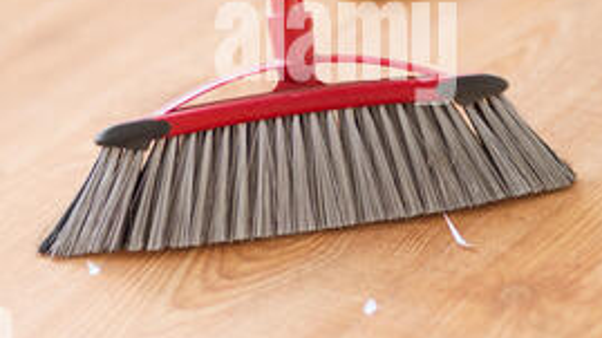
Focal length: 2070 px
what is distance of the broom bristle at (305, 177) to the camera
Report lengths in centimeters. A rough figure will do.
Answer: 138 centimeters.
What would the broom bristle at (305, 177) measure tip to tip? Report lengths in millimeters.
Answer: 329 millimeters.
